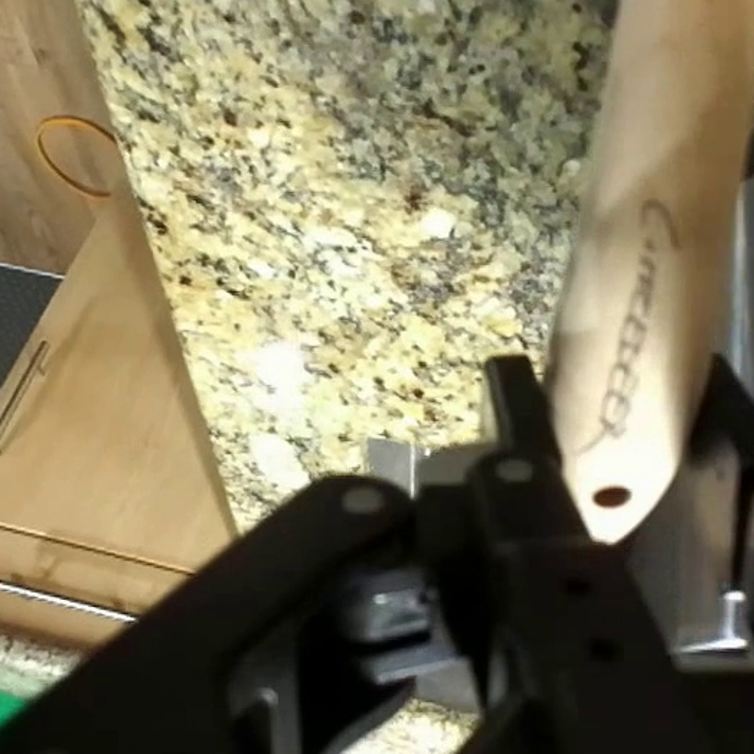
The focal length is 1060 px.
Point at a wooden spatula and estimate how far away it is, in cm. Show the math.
Position in the image: (643, 289)
Edges: (591, 155), (740, 182)
Span in pixels = √((740 - 591)² + (182 - 155)²) = 151 px
True span ≈ 2.1 cm
Depth = focal length × true span / span in pixels = 1060 × 2.1 / 151 = 14.7 cm
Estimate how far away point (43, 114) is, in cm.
179.6
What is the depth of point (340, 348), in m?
0.498
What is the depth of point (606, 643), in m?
0.090
